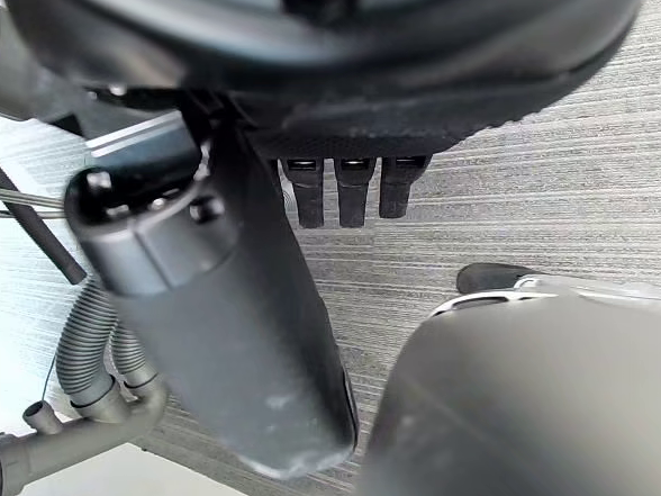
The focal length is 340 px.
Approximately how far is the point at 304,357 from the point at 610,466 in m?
0.082

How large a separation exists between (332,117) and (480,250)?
2.010 ft

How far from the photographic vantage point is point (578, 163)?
1.820 feet

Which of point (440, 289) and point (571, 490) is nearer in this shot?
point (571, 490)

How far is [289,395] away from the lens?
77 millimetres

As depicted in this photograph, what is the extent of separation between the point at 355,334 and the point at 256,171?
0.643m

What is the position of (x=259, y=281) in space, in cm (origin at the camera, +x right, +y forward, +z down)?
(-1.4, 6.6, 0.7)

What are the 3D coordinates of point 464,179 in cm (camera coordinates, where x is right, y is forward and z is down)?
(24.8, 63.0, -12.7)

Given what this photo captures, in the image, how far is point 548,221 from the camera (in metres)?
0.567

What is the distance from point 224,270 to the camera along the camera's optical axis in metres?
0.061

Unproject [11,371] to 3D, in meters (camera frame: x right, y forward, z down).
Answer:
(-0.910, 0.951, 0.353)

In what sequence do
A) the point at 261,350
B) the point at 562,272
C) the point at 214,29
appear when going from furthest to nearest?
the point at 562,272 → the point at 261,350 → the point at 214,29

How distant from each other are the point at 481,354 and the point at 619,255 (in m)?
0.572

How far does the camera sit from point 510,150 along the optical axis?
59.9cm

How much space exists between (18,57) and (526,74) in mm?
365

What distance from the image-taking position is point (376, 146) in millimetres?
88

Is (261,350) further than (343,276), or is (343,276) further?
(343,276)

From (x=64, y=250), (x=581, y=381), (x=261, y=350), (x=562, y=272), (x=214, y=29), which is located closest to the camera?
(x=214, y=29)

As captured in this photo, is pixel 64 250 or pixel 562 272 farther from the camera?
pixel 64 250

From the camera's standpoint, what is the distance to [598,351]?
0.116 meters

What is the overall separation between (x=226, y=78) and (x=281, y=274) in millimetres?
38

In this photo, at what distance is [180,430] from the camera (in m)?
0.787

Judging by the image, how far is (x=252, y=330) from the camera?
0.068 metres
